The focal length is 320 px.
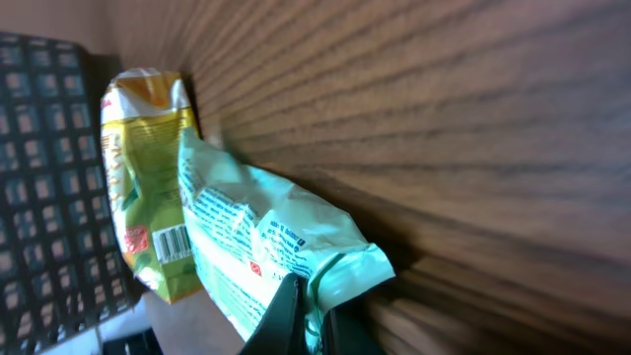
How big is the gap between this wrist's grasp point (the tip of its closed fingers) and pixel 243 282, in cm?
3.8

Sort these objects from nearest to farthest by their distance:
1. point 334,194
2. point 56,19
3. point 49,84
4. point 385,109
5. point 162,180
point 385,109 < point 334,194 < point 162,180 < point 49,84 < point 56,19

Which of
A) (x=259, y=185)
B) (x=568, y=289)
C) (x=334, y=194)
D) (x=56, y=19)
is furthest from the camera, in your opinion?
(x=56, y=19)

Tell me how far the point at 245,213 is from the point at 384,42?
72 millimetres

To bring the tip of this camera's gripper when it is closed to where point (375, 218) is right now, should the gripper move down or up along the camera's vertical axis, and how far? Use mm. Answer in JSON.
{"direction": "up", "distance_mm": 23}

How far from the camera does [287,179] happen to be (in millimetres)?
125

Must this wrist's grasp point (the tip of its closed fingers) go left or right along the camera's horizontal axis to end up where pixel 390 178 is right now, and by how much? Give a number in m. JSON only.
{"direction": "right", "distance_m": 0.021}

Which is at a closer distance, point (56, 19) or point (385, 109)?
point (385, 109)

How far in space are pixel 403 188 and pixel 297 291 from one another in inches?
1.46

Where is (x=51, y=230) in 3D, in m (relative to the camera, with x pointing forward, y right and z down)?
(0.352, -0.290, 0.060)

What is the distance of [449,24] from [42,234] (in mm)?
439

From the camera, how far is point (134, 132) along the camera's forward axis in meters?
0.18

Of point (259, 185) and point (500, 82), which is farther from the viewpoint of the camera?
point (259, 185)

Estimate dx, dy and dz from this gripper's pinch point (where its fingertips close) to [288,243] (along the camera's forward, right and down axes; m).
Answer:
(0.000, -0.007, -0.015)

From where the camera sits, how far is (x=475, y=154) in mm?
66

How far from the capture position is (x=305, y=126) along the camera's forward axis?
4.39 inches

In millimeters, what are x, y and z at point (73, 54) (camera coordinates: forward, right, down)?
(363, -274, -139)

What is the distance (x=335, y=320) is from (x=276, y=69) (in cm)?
9.0

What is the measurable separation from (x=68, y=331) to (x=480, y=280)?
469 millimetres

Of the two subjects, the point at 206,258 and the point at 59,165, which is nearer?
the point at 206,258

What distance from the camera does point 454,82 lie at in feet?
0.22

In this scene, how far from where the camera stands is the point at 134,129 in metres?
0.18

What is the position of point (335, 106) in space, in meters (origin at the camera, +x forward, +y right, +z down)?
(0.097, 0.007, -0.021)

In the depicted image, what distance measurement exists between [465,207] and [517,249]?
0.041 ft

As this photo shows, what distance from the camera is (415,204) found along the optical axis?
0.08 meters

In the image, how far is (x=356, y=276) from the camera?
81mm

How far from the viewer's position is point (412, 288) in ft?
0.28
